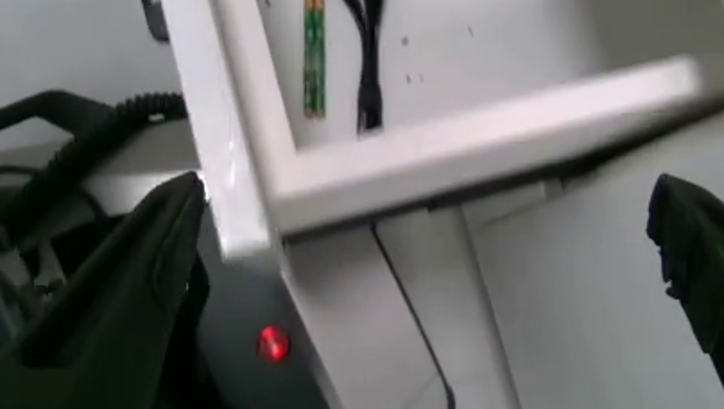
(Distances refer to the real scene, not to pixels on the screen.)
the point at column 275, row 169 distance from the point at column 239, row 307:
28.6 cm
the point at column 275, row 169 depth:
24.1 cm
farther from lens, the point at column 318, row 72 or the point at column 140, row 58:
The point at column 140, row 58
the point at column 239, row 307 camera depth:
50.0 cm
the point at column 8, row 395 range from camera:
7.1 cm
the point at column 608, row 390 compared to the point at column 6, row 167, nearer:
The point at column 608, row 390
